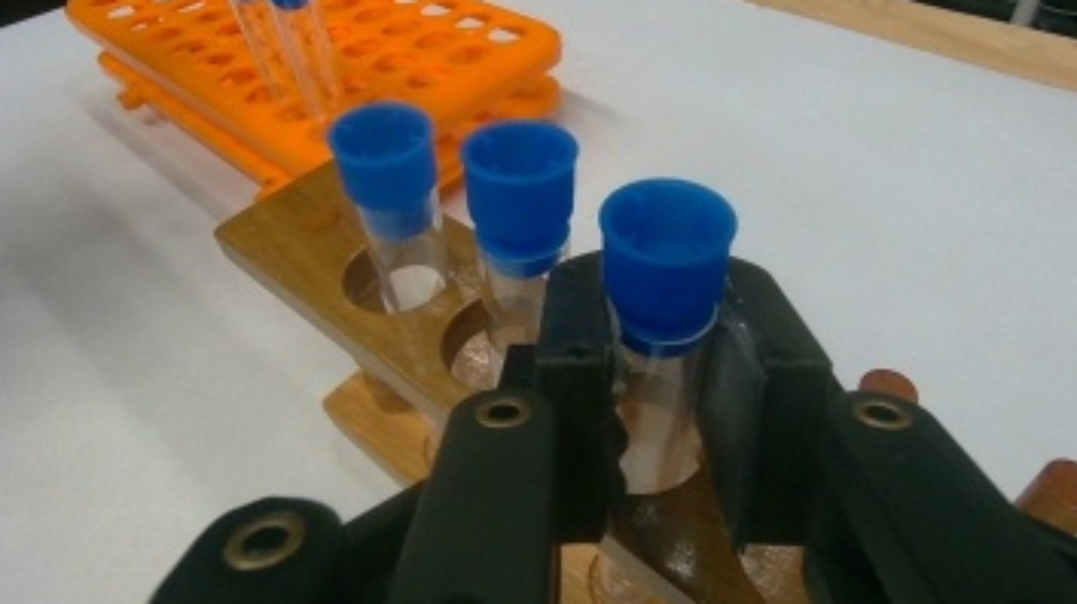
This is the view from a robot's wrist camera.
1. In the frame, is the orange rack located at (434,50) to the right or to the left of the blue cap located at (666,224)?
left
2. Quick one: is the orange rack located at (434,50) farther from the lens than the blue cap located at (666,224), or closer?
farther
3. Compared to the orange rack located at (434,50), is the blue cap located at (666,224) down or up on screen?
down
